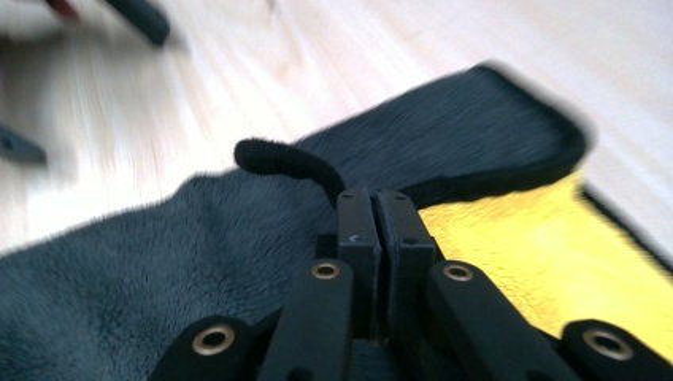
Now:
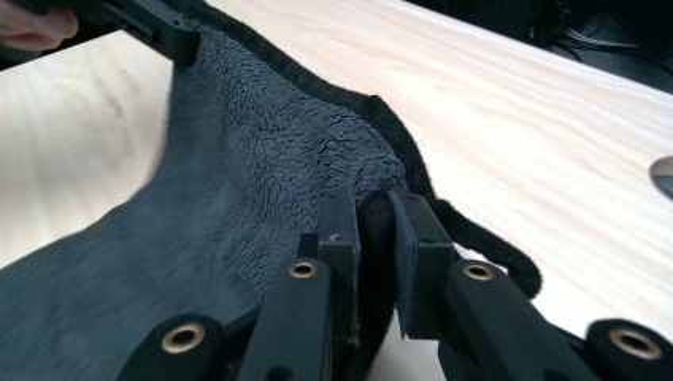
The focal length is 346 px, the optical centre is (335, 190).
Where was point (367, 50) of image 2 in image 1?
out of view
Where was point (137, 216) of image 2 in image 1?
[339, 156]
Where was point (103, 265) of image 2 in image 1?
[307, 222]
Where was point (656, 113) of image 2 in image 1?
out of view
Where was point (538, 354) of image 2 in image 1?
on the gripper
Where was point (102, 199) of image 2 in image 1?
[275, 119]
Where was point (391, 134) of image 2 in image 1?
moved
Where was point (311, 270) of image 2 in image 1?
on the gripper
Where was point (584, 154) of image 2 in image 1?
out of view
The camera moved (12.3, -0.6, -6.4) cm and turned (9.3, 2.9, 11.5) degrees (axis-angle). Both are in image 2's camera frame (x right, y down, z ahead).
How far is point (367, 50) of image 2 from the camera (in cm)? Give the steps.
Same point in image 1: out of view, so can't triangulate
Depth by eye ~ 35.0 cm
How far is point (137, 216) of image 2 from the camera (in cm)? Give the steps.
Same point in image 1: (339, 156)
Lens distortion: small
With the camera's turn undone = (339, 156) rotated by (-9.3, -2.9, -11.5) degrees = (320, 214)
Parallax in x = 320 - 137 = 183 px
Pixels from centre = 320 - 335 = -15 px
Depth = (focal length * move right - pixels from centre * move ahead) / parallax = (346 * 12.3 - (-15) * (-6.4)) / 183 = (4255.8 - 96) / 183 = 4159.8 / 183 = 22.7 cm
